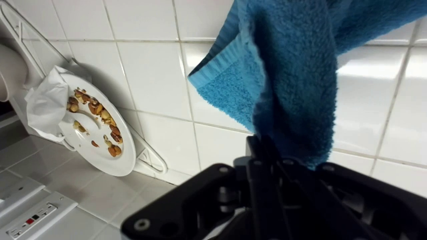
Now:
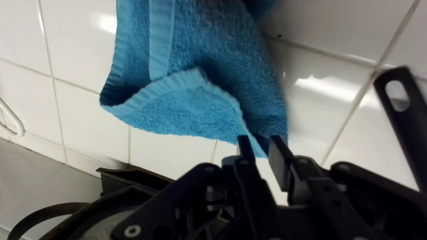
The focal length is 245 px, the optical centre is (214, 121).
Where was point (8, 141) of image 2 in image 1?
[154, 178]
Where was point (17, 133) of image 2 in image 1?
[162, 171]
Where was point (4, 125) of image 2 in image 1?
[150, 165]
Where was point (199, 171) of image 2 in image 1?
on the gripper
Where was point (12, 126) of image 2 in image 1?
[157, 166]
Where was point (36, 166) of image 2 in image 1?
hidden
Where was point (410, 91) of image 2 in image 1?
out of view
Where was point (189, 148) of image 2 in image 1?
hidden
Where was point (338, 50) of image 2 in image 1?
out of view
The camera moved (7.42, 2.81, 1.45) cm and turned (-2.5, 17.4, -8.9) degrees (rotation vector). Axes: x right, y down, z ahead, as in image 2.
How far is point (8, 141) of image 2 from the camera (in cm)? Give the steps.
In image 1: (154, 178)
Lens distortion: small
With the camera's turn undone = (154, 178) rotated by (2.5, -17.4, 8.9) degrees = (58, 156)
Disparity in x = 58 - 8 = 50 px
Pixels from centre = 58 - 214 = -156 px
Depth = (focal length × move right - pixels from centre × move ahead) / disparity = (245 × 7.42 - (-156) × 1.45) / 50 = (1817.9 - (-226.2)) / 50 = 2044.1 / 50 = 40.9 cm
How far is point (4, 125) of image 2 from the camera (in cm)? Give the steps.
In image 1: (150, 165)
Lens distortion: small
With the camera's turn undone = (150, 165) rotated by (2.5, -17.4, 8.9) degrees = (55, 141)
Disparity in x = 55 - 4 = 51 px
Pixels from centre = 55 - 214 = -159 px
Depth = (focal length × move right - pixels from centre × move ahead) / disparity = (245 × 7.42 - (-159) × 1.45) / 51 = (1817.9 - (-230.55)) / 51 = 2048.45 / 51 = 40.2 cm
